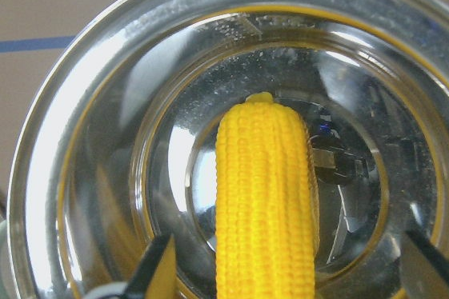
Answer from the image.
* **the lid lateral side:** Right
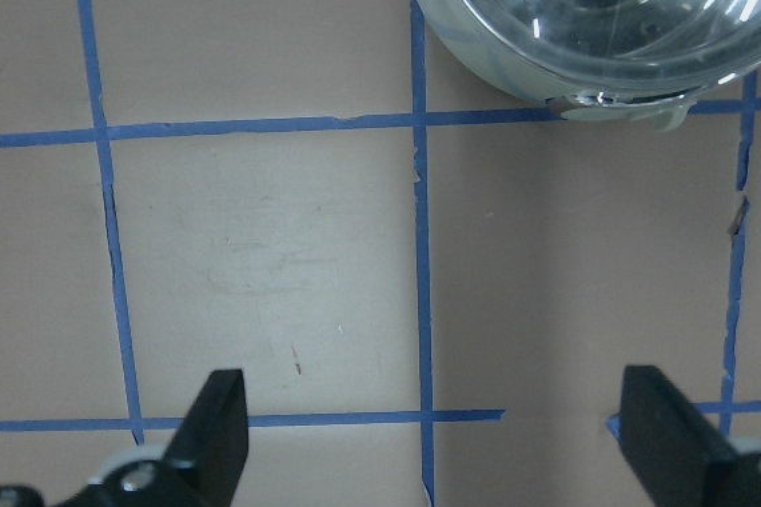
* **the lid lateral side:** Right
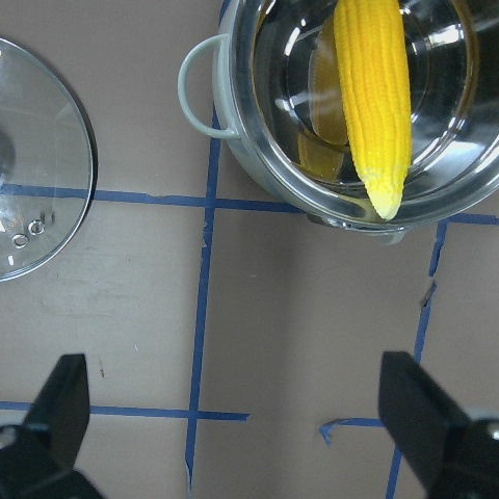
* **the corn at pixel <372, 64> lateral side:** Right
